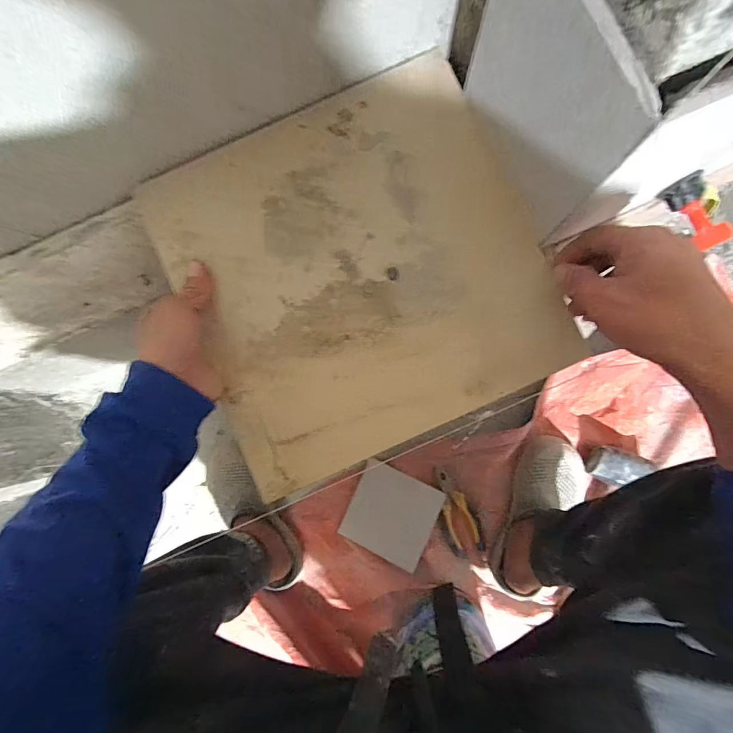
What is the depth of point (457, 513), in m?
0.671
